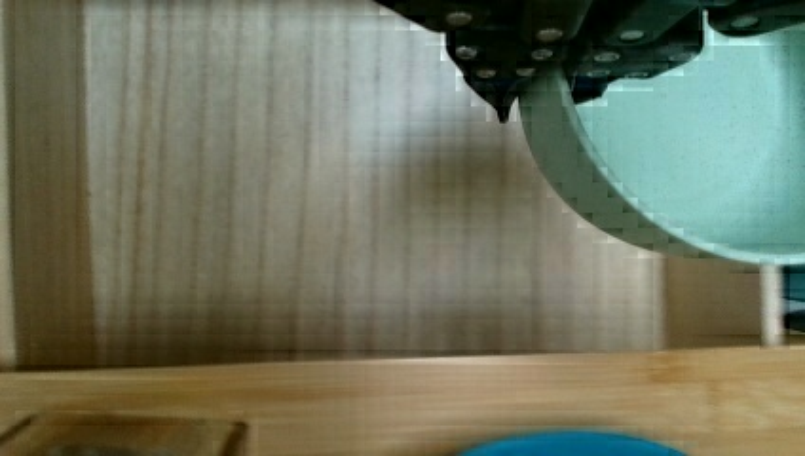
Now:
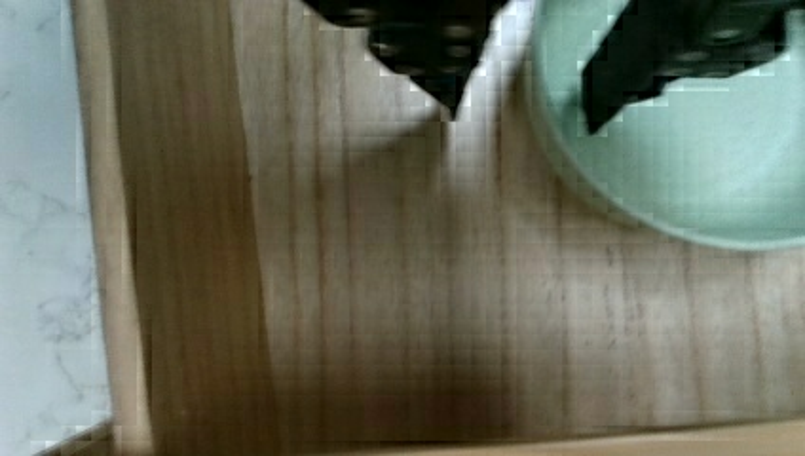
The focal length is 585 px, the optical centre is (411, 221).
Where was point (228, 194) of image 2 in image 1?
[71, 209]
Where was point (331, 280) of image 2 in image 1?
[142, 269]
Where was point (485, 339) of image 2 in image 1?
[244, 313]
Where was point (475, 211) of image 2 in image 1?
[246, 232]
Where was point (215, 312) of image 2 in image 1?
[56, 287]
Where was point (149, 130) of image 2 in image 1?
[23, 178]
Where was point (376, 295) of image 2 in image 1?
[173, 281]
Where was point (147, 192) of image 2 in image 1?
[19, 217]
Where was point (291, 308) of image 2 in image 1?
[111, 286]
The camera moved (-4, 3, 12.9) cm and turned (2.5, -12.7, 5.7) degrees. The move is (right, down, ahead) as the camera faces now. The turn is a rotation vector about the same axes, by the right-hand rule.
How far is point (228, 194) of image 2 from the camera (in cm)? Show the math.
In image 1: (71, 209)
Lens distortion: small
Corrected for the turn = (71, 209) rotated by (-2.5, 12.7, -5.7) degrees = (228, 259)
Disparity in y = 259 − 194 = 65 px
Pixels from centre = 259 − 221 = 38 px
Depth = (focal length × move down − pixels from centre × move ahead) ÷ disparity = (585 × 3 − 38 × 12.9) ÷ 65 = (1755 − 490.2) ÷ 65 = 1264.8 ÷ 65 = 19.5 cm
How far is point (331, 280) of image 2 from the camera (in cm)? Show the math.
In image 1: (142, 269)
Lens distortion: small
Corrected for the turn = (142, 269) rotated by (-2.5, 12.7, -5.7) degrees = (292, 309)
Disparity in x = 292 − 331 = -39 px
Pixels from centre = 292 − 411 = -119 px
Depth = (focal length × move right − pixels from centre × move ahead) ÷ disparity = (585 × (-4) − (-119) × 12.9) ÷ (-39) = (-2340 − (-1535.1)) ÷ (-39) = -804.9 ÷ (-39) = 20.6 cm
